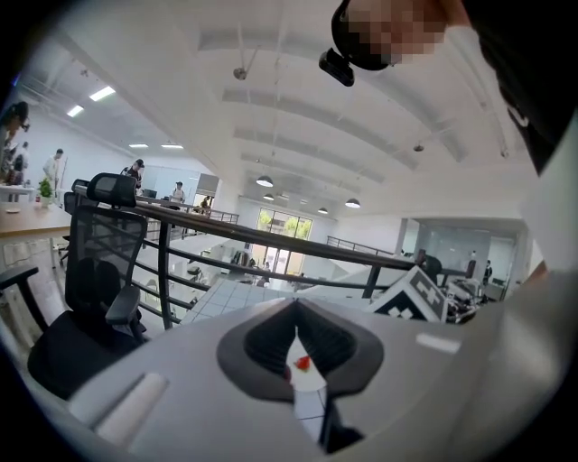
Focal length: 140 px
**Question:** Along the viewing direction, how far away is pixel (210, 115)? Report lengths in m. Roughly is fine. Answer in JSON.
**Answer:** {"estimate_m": 2.3}

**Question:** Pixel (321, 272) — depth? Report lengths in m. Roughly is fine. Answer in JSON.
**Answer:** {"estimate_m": 6.7}

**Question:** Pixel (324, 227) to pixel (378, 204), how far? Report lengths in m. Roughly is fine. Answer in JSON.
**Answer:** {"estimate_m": 2.7}

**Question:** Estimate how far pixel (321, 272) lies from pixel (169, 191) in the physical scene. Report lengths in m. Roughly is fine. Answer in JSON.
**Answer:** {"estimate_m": 7.7}

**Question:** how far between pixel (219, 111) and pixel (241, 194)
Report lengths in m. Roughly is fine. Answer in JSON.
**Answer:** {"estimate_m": 4.2}

